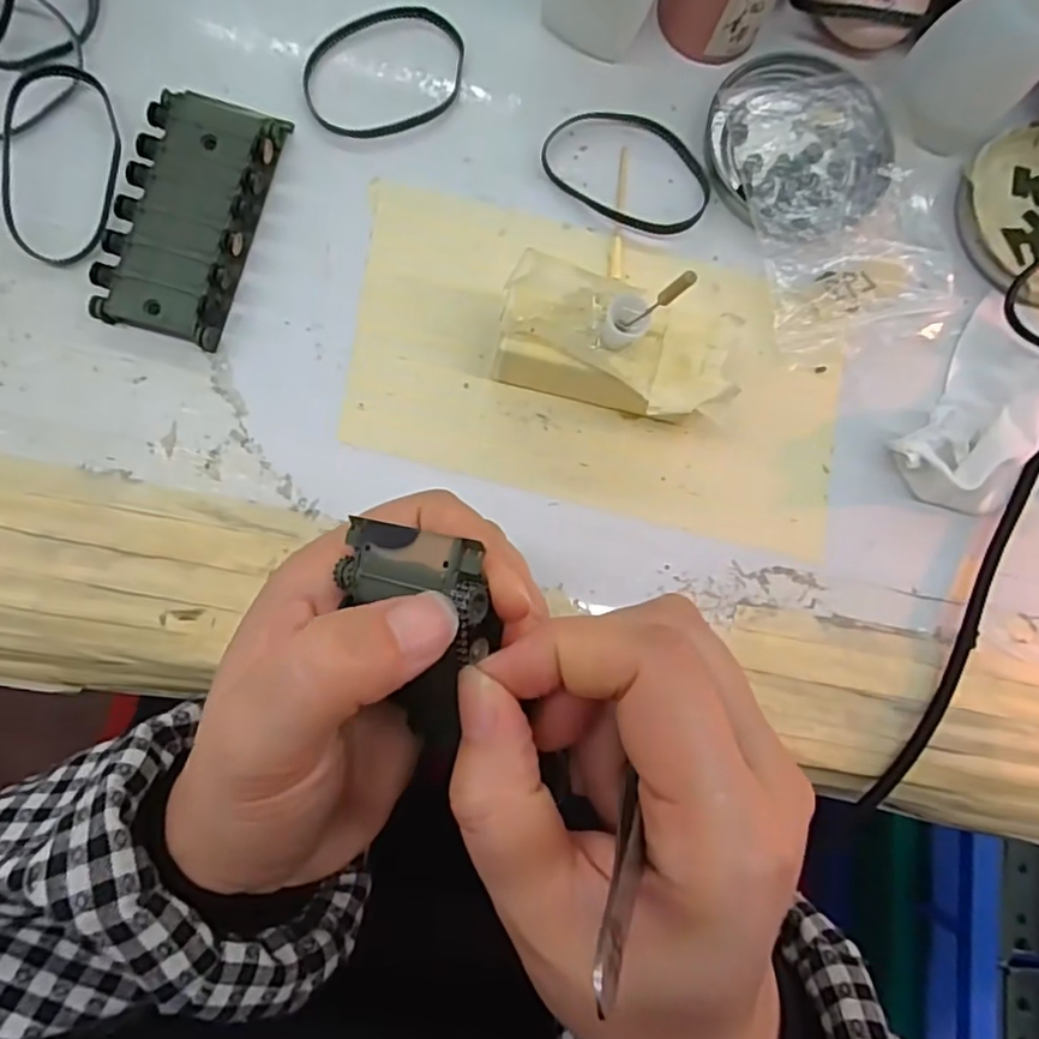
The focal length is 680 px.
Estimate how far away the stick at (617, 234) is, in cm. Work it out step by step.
Opposite edges: (622, 146), (615, 279)
Real size ≈ 5.4 cm
Apparent size = √((622 − 615)² + (279 − 146)²) = 133 px
Depth = focal length × real size ÷ apparent size = 680 × 5.4 ÷ 133 = 27.6 cm
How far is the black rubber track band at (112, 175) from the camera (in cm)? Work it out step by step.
Opposite edges: (60, 63), (60, 267)
Real size ≈ 7.4 cm
Apparent size = 267 − 63 = 204 px
Depth = focal length × real size ÷ apparent size = 680 × 7.4 ÷ 204 = 24.7 cm
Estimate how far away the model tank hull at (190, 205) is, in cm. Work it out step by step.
Opposite edges: (225, 101), (146, 329)
Real size ≈ 8.9 cm
Apparent size = √((225 − 146)² + (329 − 101)²) = 241 px
Depth = focal length × real size ÷ apparent size = 680 × 8.9 ÷ 241 = 25.1 cm
